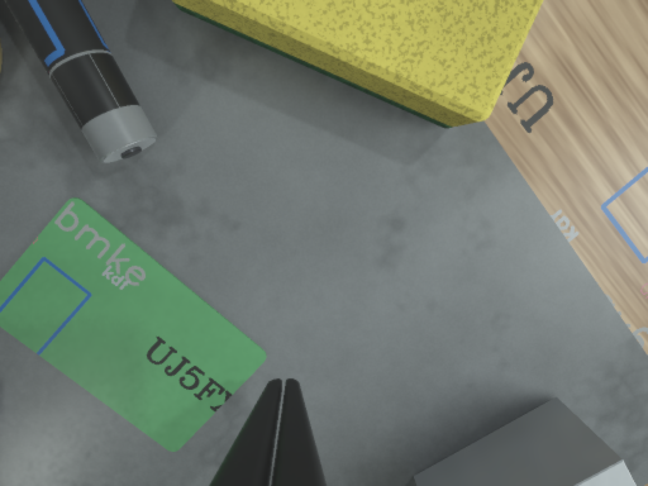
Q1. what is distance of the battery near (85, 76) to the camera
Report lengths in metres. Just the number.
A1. 0.116

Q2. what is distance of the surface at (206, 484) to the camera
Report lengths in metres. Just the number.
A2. 0.163

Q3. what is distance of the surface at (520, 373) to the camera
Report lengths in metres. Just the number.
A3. 0.160

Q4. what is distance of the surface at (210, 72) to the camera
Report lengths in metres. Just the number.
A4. 0.134

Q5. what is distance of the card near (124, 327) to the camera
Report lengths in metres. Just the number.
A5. 0.148

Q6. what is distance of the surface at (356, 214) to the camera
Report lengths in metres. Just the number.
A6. 0.145

